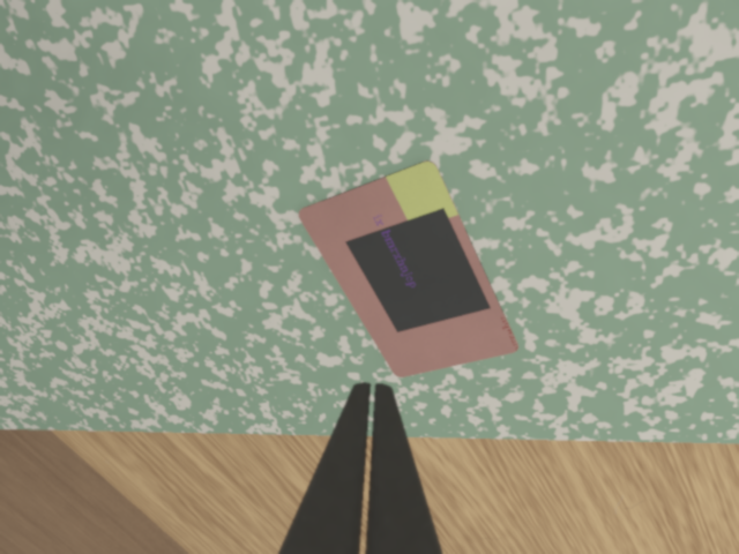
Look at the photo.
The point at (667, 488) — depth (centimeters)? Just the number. 25.4
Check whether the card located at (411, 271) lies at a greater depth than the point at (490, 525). Nope
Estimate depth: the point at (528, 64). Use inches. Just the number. 6.5
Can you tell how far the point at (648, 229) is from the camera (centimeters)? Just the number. 18.5
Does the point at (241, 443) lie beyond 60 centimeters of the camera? Nope
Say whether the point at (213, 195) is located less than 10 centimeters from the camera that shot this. Nope
